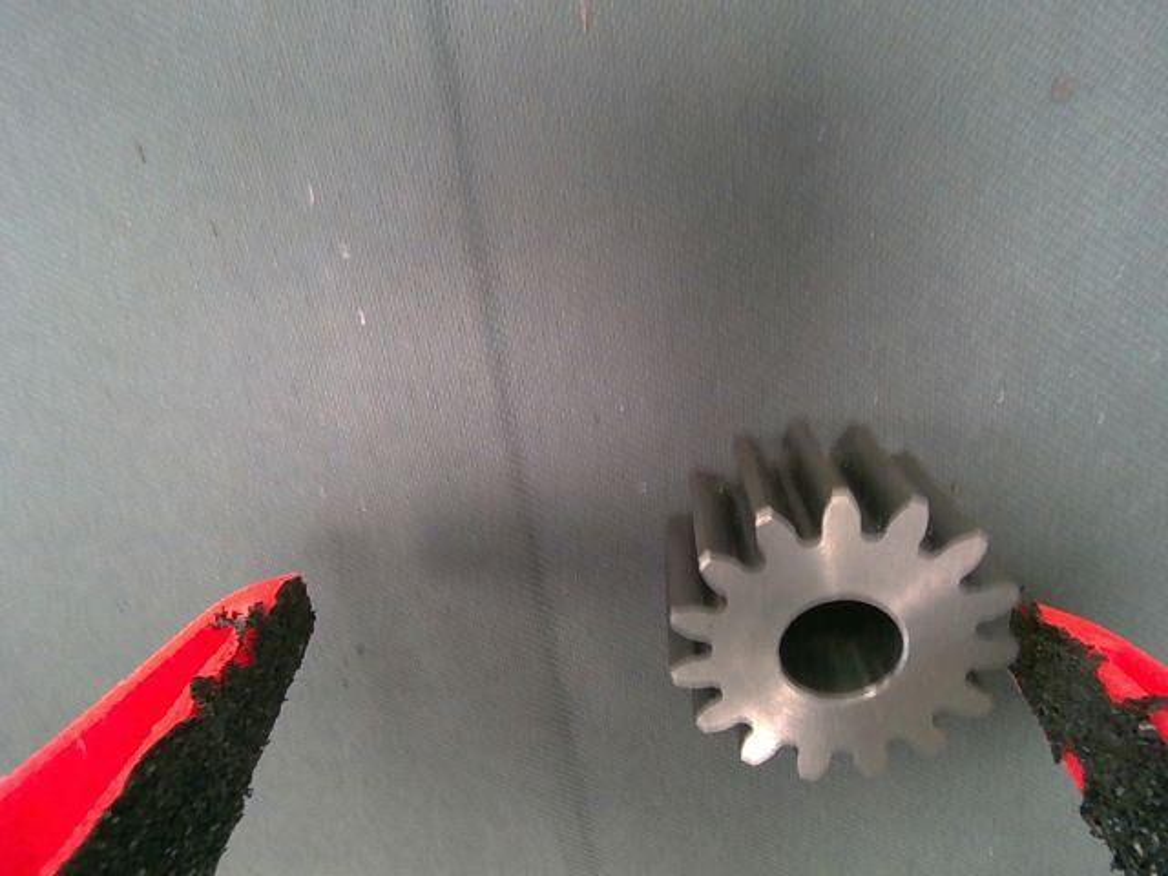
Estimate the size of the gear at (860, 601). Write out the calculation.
Physical size ≈ 4.1 cm
Edge pixels: (670, 601), (1015, 601)
Apparent size = 1015 - 670 = 345 px
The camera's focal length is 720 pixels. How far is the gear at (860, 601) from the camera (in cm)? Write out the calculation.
Distance from the camera = focal length × physical size / apparent size = 720 × 4.1 / 345 = 8.6 cm
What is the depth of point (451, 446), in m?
0.11
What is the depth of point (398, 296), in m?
0.10
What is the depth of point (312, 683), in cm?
12.9
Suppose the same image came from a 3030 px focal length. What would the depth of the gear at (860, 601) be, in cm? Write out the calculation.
Distance from the camera = focal length × physical size / apparent size = 3030 × 4.1 / 345 = 36.0 cm
